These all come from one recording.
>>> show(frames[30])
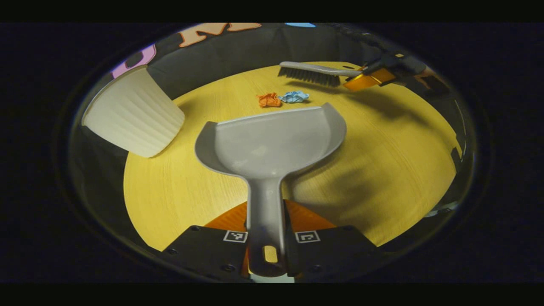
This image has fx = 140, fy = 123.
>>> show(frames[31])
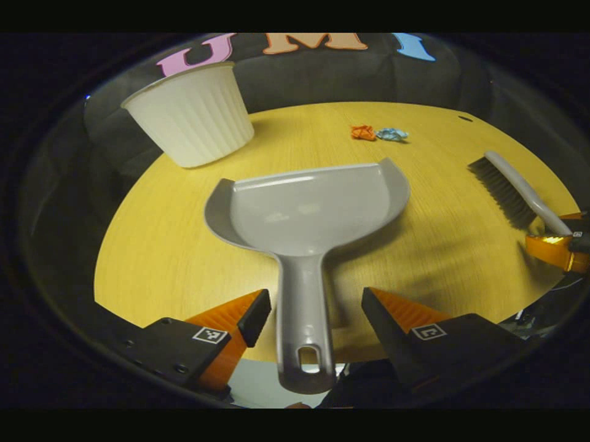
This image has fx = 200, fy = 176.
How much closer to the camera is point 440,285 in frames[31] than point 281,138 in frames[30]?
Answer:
2.7 inches
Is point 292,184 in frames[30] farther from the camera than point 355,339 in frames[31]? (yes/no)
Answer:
yes
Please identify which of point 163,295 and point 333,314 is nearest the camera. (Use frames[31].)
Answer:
point 333,314
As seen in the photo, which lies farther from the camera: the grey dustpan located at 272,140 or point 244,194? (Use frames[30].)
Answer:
the grey dustpan located at 272,140
